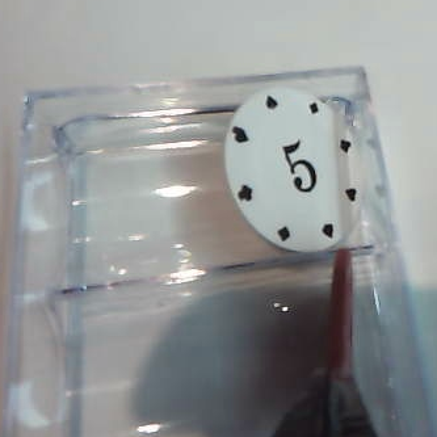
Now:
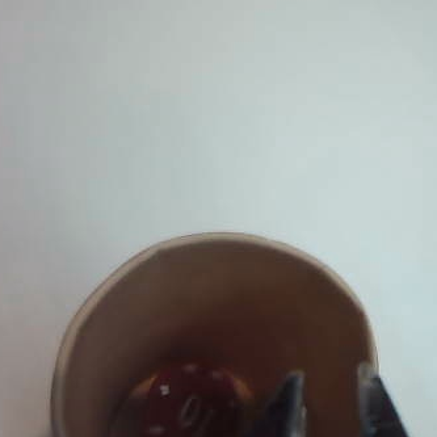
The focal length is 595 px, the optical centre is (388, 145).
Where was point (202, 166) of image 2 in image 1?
out of view
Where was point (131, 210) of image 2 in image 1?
out of view
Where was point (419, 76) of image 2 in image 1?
out of view
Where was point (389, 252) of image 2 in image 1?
out of view
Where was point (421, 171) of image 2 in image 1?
out of view
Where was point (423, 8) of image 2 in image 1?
out of view
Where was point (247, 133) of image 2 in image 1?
out of view
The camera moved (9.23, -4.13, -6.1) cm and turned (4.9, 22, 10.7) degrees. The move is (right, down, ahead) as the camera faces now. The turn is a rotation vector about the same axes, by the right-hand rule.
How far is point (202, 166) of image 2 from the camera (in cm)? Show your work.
In image 1: out of view, so can't triangulate
Depth by eye ≈ 28.0 cm
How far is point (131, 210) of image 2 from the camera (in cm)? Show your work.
In image 1: out of view, so can't triangulate
Depth by eye ≈ 25.6 cm
